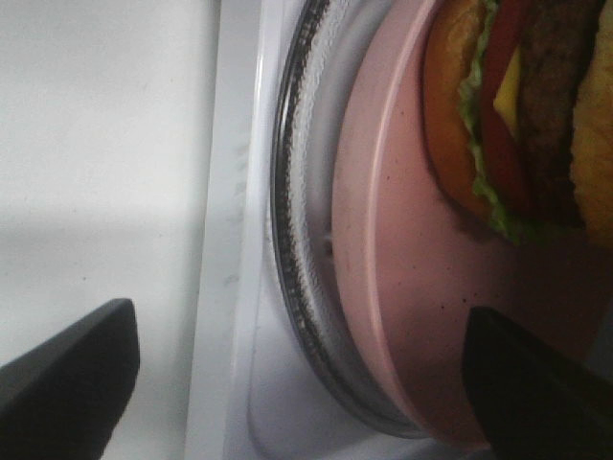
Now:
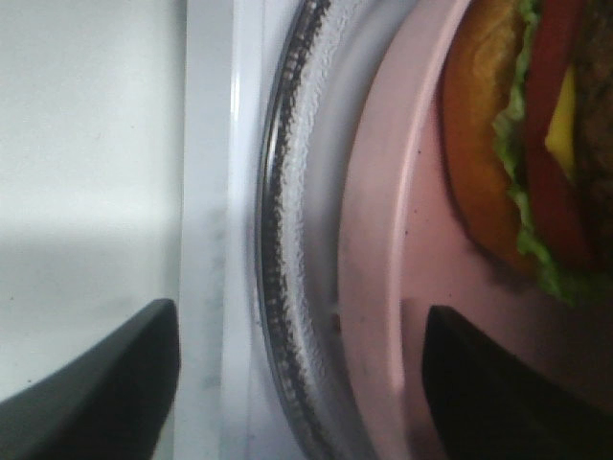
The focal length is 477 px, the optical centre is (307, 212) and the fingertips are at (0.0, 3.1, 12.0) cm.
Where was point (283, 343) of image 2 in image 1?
[287, 251]
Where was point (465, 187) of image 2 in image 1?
[436, 143]
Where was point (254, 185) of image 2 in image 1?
[271, 122]
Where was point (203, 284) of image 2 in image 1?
[226, 205]
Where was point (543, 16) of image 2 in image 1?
[501, 6]
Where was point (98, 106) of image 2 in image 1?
[145, 61]
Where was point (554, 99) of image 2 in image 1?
[503, 70]
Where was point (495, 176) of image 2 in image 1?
[458, 133]
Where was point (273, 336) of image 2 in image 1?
[280, 245]
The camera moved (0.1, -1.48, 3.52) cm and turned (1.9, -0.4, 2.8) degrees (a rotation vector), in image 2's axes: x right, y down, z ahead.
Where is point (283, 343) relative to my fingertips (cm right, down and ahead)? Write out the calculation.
Match in image 1: (287, 251)
Lens distortion: small
Corrected for the turn = (287, 251) rotated by (-1.9, 0.4, -2.8) degrees = (293, 268)
Parallax in y = 268 − 343 = -75 px
Pixels from centre = 268 − 212 = 56 px
Depth = (focal length × move down − pixels from centre × move ahead) ÷ parallax = (477 × (-1.48) − 56 × 3.52) ÷ (-75) = (-705.96 − 197.12) ÷ (-75) = -903.08 ÷ (-75) = 12.0 cm
Right of the camera = (x − centre x) × depth ÷ focal length = (283 − 307) × 12.0 ÷ 477 = -0.6 cm
Down from the camera = (y − centre y) × depth ÷ focal length = (343 − 212) × 12.0 ÷ 477 = 3.3 cm
From the fingertips = (right, down, depth) − fingertips = (-0.6, 3.3, 12.0) − (0.0, 3.1, 12.0) = (-0.6, 0.2, 0.0) cm
Between the fingers? yes
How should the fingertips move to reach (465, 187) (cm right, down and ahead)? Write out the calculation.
Match in image 1: (436, 143)
Lens distortion: small
Corrected for the turn = (436, 143) rotated by (-1.9, 0.4, -2.8) degrees = (436, 153)
Parallax in y = 153 − 187 = -34 px
Pixels from centre = 153 − 212 = -59 px
Depth = (focal length × move down − pixels from centre × move ahead) ÷ parallax = (477 × (-1.48) − (-59) × 3.52) ÷ (-34) = (-705.96 − (-207.68)) ÷ (-34) = -498.28 ÷ (-34) = 14.7 cm
Right of the camera = (x − centre x) × depth ÷ focal length = (465 − 307) × 14.7 ÷ 477 = 4.9 cm
Down from the camera = (y − centre y) × depth ÷ focal length = (187 − 212) × 14.7 ÷ 477 = -0.8 cm
From the fingertips = (right, down, depth) − fingertips = (4.9, -0.8, 14.7) − (0.0, 3.1, 12.0) = (4.9, -3.9, 2.7) cm
Between the fingers? no
